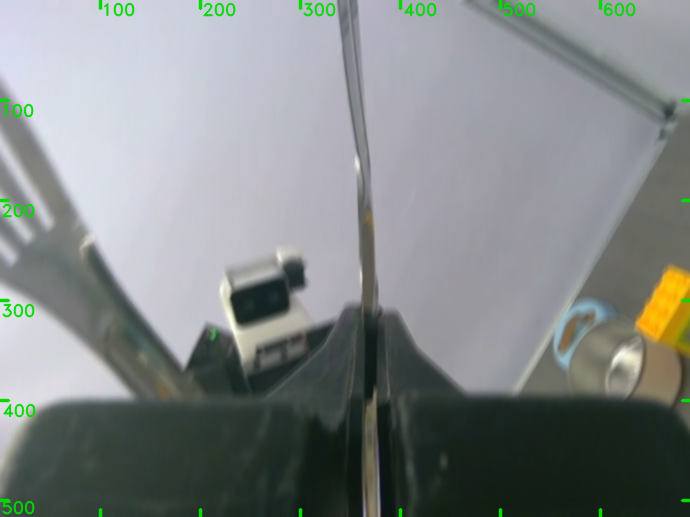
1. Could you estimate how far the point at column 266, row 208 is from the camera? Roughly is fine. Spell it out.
Seven hundred thirty-five millimetres.
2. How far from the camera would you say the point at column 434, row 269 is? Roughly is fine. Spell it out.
Seven hundred eighty-three millimetres.
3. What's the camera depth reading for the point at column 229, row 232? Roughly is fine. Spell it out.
Seven hundred forty-one millimetres.
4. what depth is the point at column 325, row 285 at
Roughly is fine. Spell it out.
Seven hundred seventy-eight millimetres.
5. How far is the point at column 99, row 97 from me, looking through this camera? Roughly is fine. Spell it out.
Six hundred seventy-three millimetres.
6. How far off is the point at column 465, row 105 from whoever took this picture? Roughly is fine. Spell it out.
Seven hundred eight millimetres.
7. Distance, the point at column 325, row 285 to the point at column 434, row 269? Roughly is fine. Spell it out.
One hundred eighty-seven millimetres.
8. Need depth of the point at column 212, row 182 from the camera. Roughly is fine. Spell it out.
Seven hundred seventeen millimetres.
